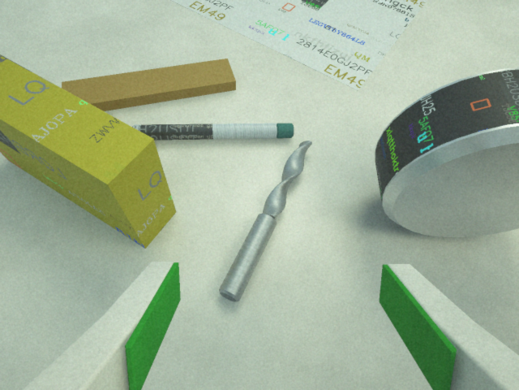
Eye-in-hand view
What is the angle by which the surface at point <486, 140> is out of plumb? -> Around 38°.
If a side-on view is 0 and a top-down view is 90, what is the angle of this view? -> Around 59°.
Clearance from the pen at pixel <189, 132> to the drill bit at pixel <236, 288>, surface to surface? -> Around 0.7 cm.
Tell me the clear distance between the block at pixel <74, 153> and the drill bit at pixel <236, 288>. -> Around 4.0 cm.
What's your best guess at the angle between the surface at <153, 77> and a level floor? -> Around 0°.
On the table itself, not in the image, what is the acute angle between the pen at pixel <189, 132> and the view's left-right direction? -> Around 4°.
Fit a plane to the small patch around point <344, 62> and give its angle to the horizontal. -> Around 0°.
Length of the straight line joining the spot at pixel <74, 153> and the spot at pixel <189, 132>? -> Around 8.2 cm.
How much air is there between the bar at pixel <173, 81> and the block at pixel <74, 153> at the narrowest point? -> Around 1.6 cm.
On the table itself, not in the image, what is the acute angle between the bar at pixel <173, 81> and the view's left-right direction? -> Around 16°.
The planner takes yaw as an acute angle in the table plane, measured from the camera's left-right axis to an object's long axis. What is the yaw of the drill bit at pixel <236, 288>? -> Around 65°.
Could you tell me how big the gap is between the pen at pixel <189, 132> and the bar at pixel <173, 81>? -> Around 2.1 cm.
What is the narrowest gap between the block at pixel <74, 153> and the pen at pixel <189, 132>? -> Around 2.0 cm.
